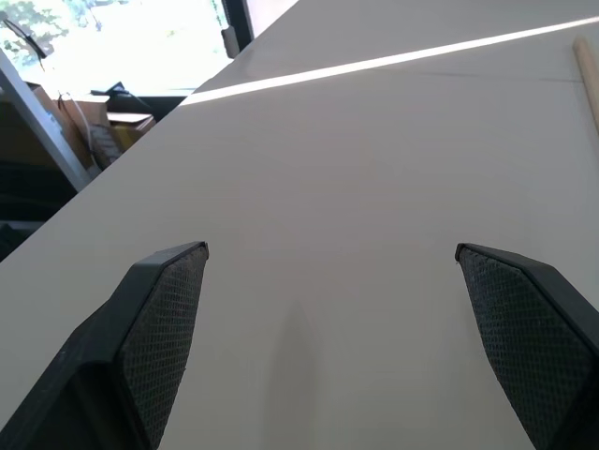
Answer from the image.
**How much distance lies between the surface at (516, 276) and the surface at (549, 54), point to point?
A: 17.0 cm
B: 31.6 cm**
B: 31.6 cm

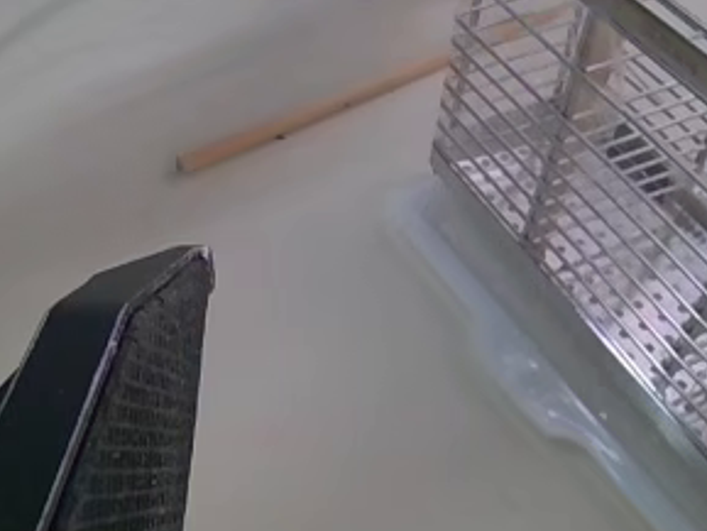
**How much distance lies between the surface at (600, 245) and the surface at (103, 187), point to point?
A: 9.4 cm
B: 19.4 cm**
B: 19.4 cm

